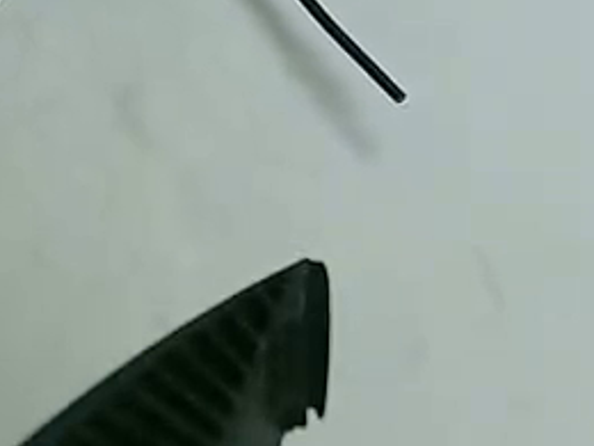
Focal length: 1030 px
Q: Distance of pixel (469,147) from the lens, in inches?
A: 11.9
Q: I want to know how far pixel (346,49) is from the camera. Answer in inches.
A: 11.7
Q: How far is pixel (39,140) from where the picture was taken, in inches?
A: 11.4
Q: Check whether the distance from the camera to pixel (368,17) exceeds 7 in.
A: yes
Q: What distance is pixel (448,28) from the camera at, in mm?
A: 310
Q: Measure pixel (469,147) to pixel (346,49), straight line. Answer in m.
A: 0.047
